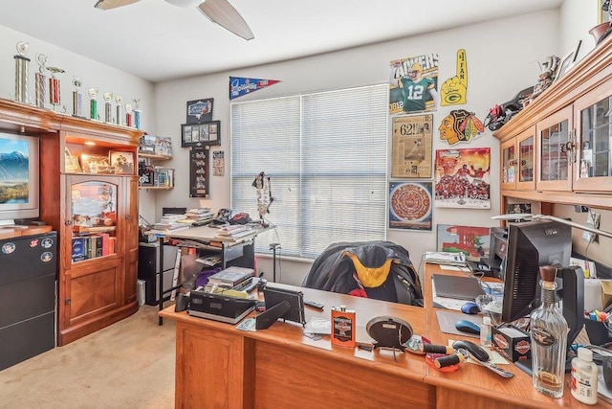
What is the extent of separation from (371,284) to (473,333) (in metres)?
0.84

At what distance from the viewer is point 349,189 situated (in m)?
3.25

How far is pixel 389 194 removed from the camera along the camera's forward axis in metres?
3.06

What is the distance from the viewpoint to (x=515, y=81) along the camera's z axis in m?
2.62

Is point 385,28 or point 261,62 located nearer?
point 385,28

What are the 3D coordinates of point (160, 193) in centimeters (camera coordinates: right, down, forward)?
(-200, -14, 422)

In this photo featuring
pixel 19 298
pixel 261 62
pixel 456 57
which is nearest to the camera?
pixel 19 298

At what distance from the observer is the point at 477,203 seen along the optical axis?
2.74m

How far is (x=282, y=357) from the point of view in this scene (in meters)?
1.33

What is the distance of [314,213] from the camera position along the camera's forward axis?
3416mm

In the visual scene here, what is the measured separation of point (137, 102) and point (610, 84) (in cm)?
379

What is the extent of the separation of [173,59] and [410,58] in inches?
98.5

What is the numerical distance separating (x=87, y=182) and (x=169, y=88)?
1.82m

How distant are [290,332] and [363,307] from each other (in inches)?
19.2

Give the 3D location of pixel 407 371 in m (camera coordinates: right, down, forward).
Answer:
(0.34, 0.56, 1.03)

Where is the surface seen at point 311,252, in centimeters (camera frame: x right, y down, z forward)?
(6, 54, 345)

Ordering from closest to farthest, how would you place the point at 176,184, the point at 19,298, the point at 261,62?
1. the point at 19,298
2. the point at 261,62
3. the point at 176,184

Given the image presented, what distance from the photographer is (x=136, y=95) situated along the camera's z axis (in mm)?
3889

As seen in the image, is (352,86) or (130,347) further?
(352,86)

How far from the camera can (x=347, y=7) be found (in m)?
2.40

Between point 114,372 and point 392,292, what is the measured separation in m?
2.10

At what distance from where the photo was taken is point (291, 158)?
348cm

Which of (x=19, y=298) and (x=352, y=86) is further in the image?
(x=352, y=86)
